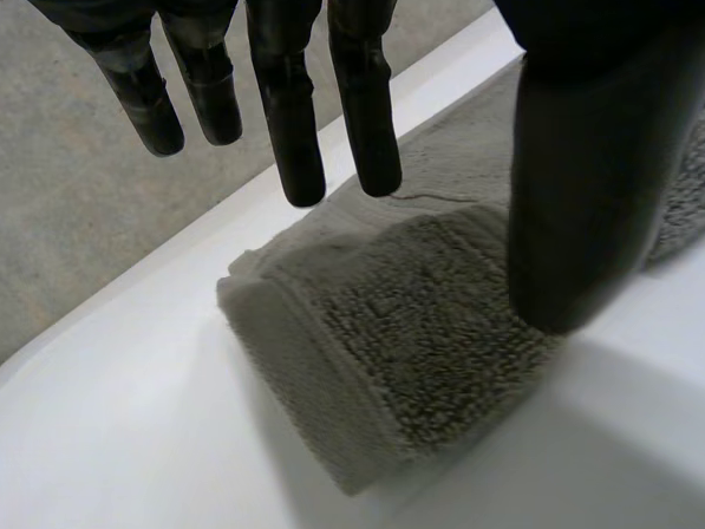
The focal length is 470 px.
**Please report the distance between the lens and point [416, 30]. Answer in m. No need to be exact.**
0.65 metres

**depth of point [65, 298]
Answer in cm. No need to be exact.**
56 centimetres

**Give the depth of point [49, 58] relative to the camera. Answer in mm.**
501 millimetres

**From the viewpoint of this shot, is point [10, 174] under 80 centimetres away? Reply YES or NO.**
YES

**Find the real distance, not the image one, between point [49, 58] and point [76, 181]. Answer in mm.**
130 millimetres

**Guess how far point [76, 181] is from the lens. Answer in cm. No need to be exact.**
54 centimetres

